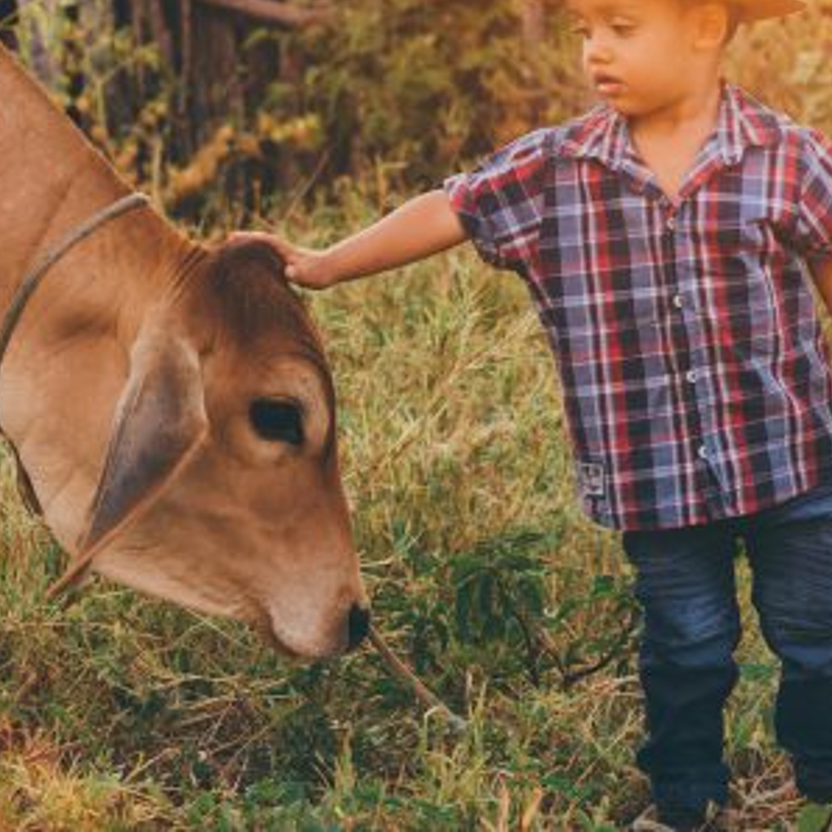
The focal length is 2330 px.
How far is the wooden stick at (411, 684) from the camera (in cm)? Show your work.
Edges: (367, 636), (460, 730)
Physical size ≈ 20.5 cm
Size in the image = √((460 − 367)² + (730 − 636)²) = 132 px
Depth = focal length × physical size / size in the image = 2330 × 20.5 / 132 = 361.9 cm
